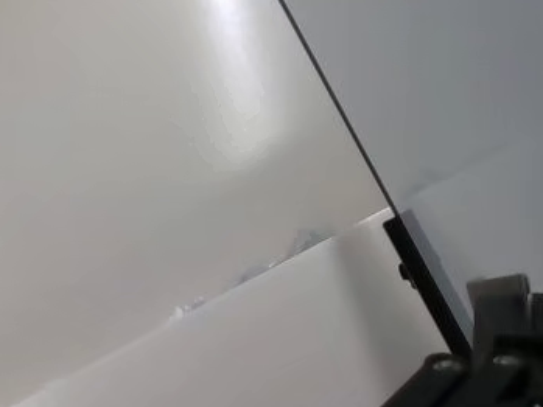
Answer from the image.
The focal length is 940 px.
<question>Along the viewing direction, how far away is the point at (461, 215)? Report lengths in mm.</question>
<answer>592 mm.</answer>
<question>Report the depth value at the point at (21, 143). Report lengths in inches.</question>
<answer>51.1 in.</answer>
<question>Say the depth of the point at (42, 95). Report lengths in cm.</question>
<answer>131.6 cm.</answer>
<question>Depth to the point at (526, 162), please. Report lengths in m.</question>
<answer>0.418 m.</answer>
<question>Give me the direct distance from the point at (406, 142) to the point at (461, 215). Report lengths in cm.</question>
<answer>7.6 cm.</answer>
